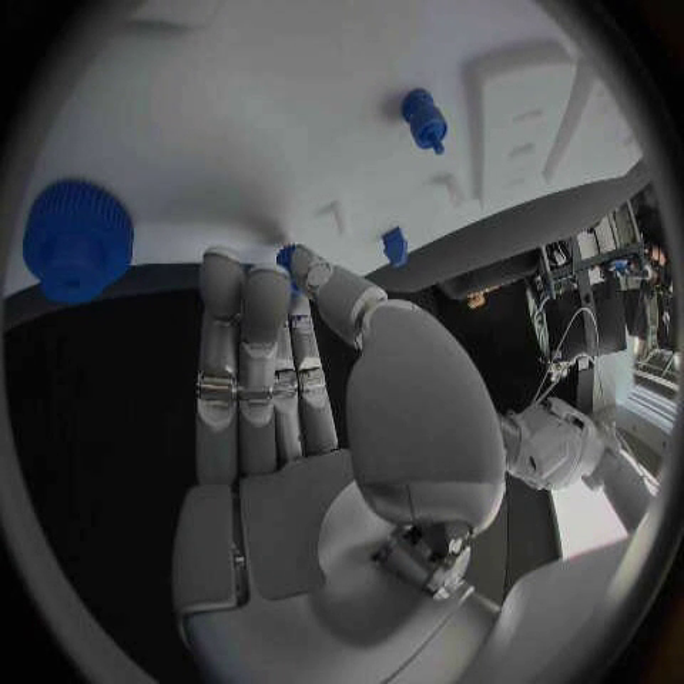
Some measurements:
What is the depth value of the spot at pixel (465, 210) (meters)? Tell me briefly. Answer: It's roughly 0.13 meters from the lens.
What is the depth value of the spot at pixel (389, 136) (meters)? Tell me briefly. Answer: It's roughly 0.06 meters from the lens.
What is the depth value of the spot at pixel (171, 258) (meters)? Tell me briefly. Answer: It's roughly 0.09 meters from the lens.
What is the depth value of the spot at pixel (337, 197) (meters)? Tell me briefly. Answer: It's roughly 0.10 meters from the lens.
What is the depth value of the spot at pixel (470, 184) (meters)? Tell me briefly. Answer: It's roughly 0.10 meters from the lens.
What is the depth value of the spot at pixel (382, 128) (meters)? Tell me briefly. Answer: It's roughly 0.06 meters from the lens.
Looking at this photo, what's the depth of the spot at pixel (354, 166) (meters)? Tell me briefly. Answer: I'd estimate 0.08 meters.
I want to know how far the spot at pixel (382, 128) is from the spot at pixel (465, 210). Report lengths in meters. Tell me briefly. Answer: My estimate is 0.12 meters.
